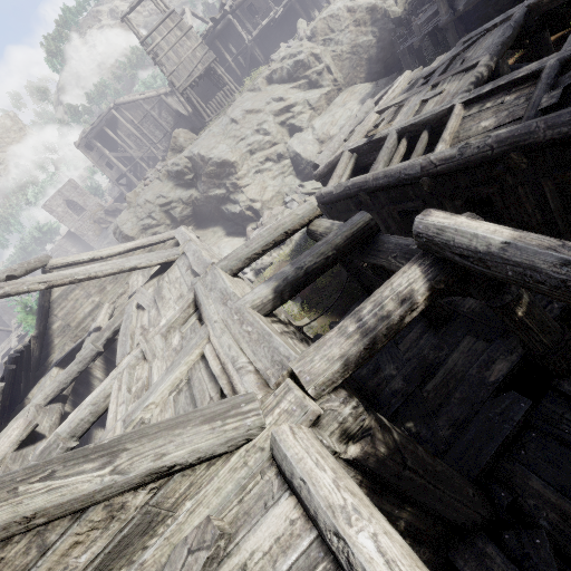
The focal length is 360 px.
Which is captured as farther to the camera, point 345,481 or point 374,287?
point 374,287

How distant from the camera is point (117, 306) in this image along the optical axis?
1548 centimetres

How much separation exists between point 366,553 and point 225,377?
8.33 feet

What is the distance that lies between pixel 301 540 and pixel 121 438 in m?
1.55

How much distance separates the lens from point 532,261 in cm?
245

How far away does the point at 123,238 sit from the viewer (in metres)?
25.6

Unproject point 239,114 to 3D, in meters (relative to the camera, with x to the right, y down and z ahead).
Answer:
(-2.80, -10.65, 23.41)

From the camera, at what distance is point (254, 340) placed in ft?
13.5

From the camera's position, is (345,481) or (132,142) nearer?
(345,481)

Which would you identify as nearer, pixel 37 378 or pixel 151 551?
pixel 151 551

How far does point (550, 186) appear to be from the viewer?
267 inches

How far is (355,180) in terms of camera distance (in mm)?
10611

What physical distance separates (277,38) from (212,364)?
37.2 metres

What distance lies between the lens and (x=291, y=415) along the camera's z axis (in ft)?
9.64

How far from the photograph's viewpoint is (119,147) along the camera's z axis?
48.7 m

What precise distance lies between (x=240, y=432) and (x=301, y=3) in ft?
125

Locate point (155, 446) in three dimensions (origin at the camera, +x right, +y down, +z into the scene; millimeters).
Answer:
(-986, 1238, 2728)

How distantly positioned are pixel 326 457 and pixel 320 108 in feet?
81.7

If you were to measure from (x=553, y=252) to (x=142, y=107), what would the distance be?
2066 inches

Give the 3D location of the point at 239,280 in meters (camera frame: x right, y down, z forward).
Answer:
(-0.89, -0.08, 7.18)

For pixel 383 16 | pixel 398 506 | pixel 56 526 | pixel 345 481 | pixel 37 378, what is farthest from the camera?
pixel 383 16

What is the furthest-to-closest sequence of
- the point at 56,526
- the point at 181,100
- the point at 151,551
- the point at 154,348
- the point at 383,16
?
the point at 181,100, the point at 383,16, the point at 154,348, the point at 151,551, the point at 56,526

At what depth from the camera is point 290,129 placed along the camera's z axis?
76.9ft
